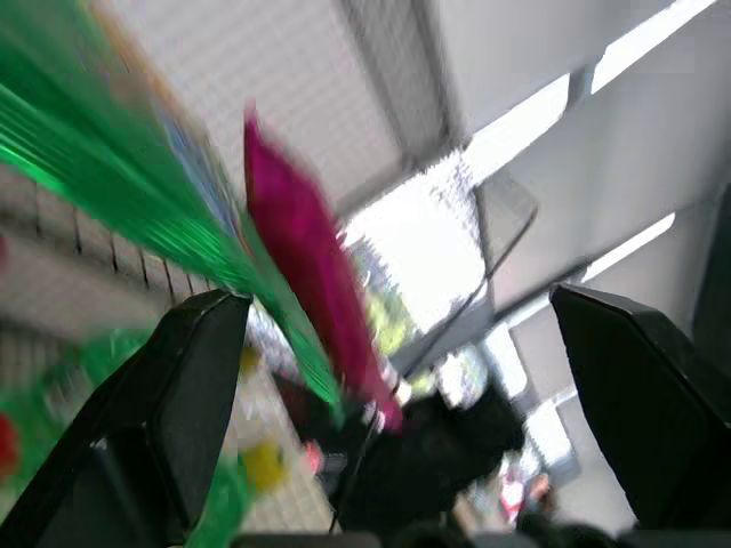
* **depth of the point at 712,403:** 6.1 cm
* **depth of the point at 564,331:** 10.1 cm
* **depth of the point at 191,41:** 51.4 cm
